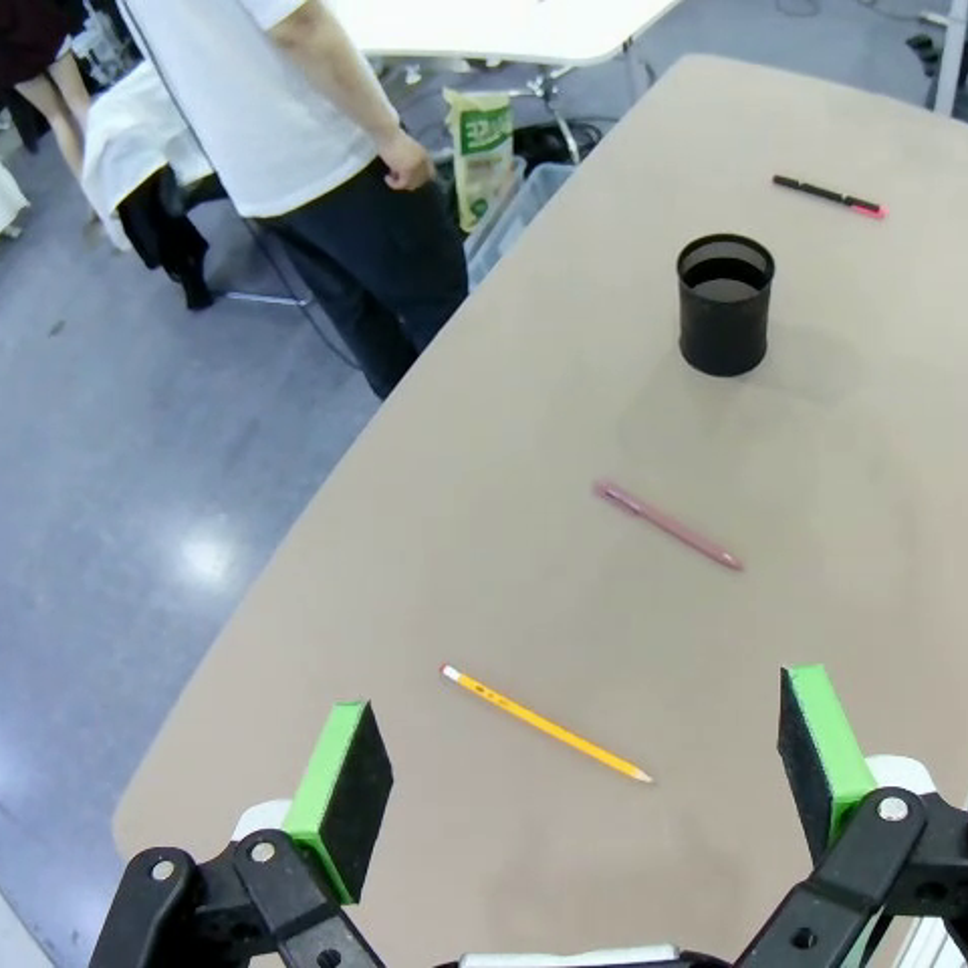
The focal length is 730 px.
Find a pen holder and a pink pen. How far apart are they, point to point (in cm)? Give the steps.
Pen holder: at (724, 271), depth ≈ 62.1 cm
Pink pen: at (603, 489), depth ≈ 61.0 cm
Difference across the image ≈ 22.3 cm
Depth difference = 62.1 − 61.0 = 1.1 cm
Distance = √(difference across the image² + depth difference²) = √(22.3² + 1.1²) = 22.3 cm
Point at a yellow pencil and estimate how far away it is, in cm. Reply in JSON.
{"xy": [452, 674], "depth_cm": 54.8}
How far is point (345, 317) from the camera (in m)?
1.49
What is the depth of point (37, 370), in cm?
233.8
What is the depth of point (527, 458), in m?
0.64
